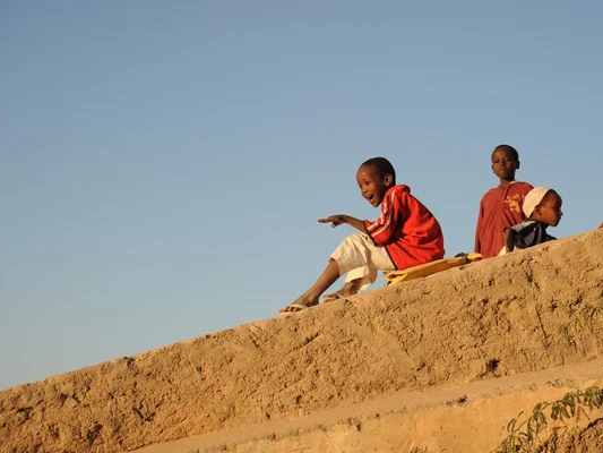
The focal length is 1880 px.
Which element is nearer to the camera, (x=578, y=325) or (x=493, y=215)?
(x=578, y=325)

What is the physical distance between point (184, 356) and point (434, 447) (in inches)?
81.6

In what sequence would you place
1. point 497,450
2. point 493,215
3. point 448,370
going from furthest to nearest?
point 493,215 → point 448,370 → point 497,450

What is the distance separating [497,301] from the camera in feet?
31.9

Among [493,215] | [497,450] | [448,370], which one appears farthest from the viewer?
[493,215]

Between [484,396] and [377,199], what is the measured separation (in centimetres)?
568

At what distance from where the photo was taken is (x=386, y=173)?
1387 cm

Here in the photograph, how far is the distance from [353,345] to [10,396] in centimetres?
180

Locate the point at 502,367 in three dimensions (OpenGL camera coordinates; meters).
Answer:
(1.01, -0.71, -9.44)

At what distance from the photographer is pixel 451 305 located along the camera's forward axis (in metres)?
9.71

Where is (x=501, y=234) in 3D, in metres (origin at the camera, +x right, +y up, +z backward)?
(1.62, -0.07, -15.27)

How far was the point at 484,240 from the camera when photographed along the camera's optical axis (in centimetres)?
1565

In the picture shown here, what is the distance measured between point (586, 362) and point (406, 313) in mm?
975

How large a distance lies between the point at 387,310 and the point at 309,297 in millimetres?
2761

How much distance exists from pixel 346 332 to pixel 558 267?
3.81ft

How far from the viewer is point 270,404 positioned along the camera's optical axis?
9.55 meters

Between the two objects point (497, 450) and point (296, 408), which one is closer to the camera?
point (497, 450)

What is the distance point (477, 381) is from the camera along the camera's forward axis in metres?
9.37

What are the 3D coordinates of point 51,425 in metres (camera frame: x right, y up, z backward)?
(-1.28, -1.02, -9.65)

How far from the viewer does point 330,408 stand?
941 centimetres

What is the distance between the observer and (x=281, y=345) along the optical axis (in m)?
9.75

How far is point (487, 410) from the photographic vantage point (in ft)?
26.6

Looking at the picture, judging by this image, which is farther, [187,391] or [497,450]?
[187,391]
